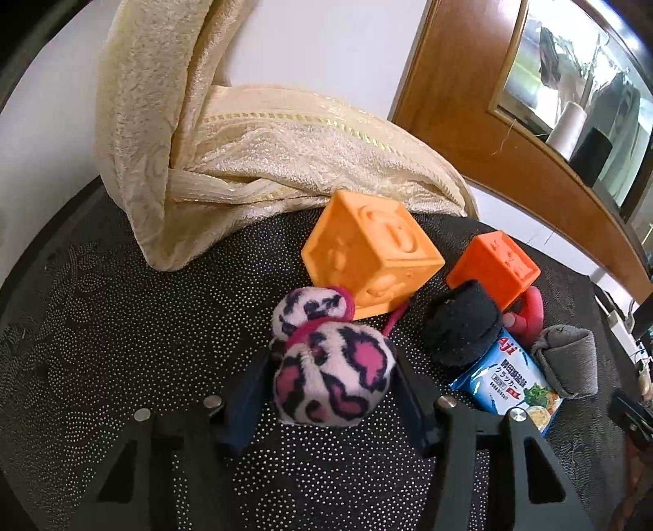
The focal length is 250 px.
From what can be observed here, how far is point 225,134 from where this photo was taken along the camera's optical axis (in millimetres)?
168

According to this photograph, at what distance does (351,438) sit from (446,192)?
0.285 meters

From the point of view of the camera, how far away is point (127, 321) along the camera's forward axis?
114mm

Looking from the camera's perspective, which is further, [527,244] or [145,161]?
[527,244]

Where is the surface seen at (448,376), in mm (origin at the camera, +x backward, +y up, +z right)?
(-141, -57, 76)

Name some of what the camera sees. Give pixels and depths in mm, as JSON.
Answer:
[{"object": "blue snack packet", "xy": [506, 380], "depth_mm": 118}, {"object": "black rolled sock", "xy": [461, 326], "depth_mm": 121}, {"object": "pink-and-white leopard-print plush toy", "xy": [330, 367], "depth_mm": 88}, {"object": "darker orange cube", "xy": [496, 265], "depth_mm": 146}, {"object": "light orange rubber cube", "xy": [371, 261], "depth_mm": 112}, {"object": "cream curtain", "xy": [171, 122], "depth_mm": 83}]

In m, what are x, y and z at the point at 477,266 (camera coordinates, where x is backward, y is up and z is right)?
(-0.160, 0.015, 0.107)

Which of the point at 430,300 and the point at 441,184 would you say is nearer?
the point at 430,300

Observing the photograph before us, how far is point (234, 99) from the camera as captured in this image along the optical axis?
7.06 inches

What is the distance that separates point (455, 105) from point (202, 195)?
285 mm

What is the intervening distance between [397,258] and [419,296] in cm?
7.9

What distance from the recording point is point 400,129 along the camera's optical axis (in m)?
0.227

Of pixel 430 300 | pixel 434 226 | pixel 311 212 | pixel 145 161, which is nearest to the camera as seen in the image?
pixel 145 161

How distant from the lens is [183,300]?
135 millimetres

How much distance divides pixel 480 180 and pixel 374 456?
34.3 cm

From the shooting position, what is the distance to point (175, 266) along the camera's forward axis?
144mm

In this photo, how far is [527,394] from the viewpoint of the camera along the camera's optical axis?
4.35 inches

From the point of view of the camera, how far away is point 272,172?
17.1 cm
